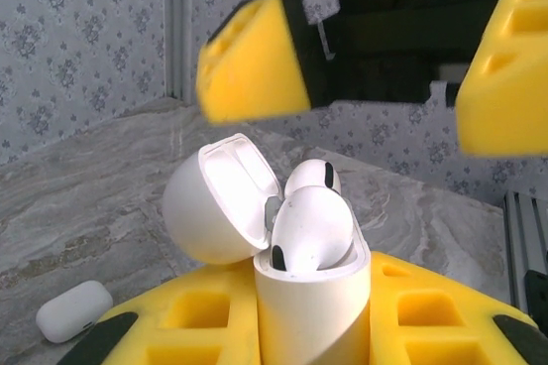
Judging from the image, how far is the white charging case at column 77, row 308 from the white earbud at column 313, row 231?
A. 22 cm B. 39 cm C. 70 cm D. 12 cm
B. 39 cm
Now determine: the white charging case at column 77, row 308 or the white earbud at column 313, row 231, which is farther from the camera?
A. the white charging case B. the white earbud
A. the white charging case
